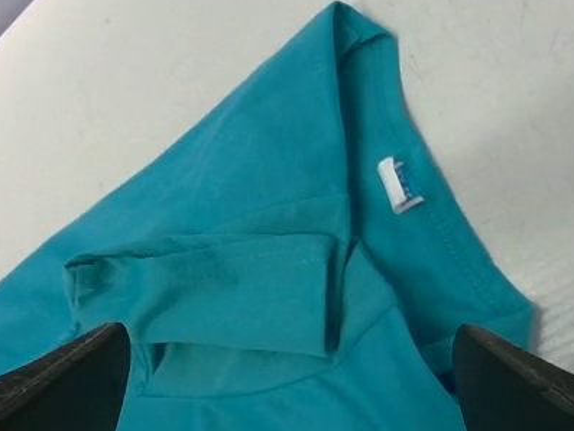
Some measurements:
Find the distance between the spot at (271,222) and the small white label located at (399,184). Roughly is fine. Reply in plain English. Straight-line distance, the spot at (271,222) to the small white label located at (399,184): 0.07m.
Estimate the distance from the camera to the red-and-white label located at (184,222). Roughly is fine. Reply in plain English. I can't answer that: there isn't a red-and-white label in the photo.
